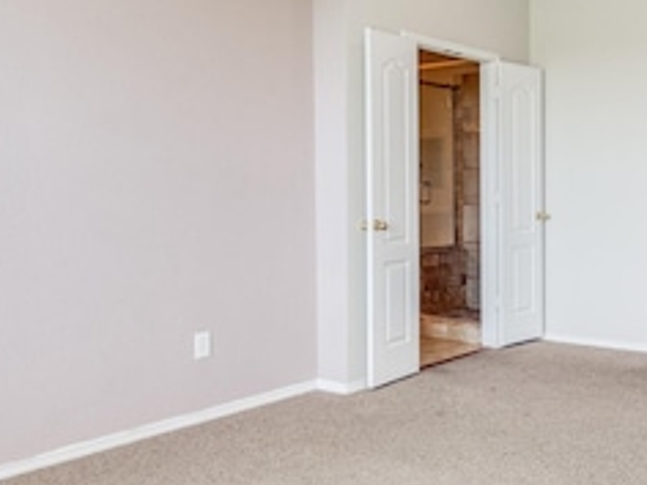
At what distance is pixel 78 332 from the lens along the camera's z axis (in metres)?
3.79

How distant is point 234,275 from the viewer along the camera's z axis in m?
4.31

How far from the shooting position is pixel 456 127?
8.04m

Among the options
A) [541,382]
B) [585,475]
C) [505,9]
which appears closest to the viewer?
[585,475]

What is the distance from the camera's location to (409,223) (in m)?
4.74

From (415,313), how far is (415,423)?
1.04m

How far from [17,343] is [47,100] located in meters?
1.02

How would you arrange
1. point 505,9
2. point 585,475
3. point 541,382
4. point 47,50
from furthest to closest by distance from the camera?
point 505,9
point 541,382
point 47,50
point 585,475

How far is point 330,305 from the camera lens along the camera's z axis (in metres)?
4.58

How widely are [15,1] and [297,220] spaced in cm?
173

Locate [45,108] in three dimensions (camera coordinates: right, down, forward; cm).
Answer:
(-110, -57, 363)

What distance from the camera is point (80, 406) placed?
3.82 m

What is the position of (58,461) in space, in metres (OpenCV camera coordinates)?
(-1.05, 0.92, 3.73)

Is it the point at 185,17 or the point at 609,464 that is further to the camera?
the point at 185,17

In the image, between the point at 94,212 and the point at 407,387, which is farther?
the point at 407,387

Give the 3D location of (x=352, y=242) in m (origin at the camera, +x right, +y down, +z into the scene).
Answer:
(0.20, 0.00, 4.49)

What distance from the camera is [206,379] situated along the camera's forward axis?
4.24m

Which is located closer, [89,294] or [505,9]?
[89,294]

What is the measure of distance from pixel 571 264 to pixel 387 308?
165 centimetres

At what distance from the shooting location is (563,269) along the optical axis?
17.9 ft

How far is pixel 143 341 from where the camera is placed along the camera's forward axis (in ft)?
13.1

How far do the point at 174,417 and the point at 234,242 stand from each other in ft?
2.97

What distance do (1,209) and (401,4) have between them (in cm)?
244
